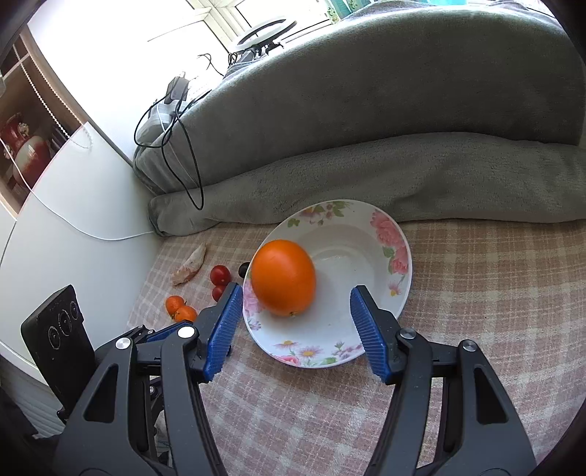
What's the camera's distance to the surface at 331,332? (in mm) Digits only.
190
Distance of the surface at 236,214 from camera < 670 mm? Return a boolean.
true
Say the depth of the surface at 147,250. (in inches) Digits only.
20.3
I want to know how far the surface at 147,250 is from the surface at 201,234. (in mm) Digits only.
221
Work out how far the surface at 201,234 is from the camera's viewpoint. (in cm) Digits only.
44.3
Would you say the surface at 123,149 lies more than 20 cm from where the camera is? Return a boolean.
true
